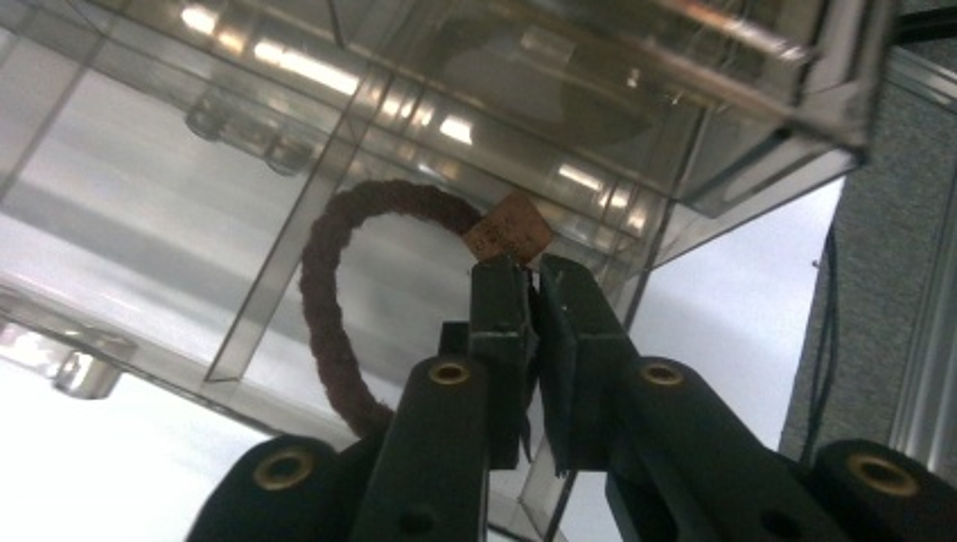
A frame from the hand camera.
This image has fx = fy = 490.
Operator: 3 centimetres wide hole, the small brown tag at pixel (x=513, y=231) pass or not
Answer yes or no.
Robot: Yes
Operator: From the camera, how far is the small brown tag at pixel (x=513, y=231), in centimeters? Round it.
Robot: 10
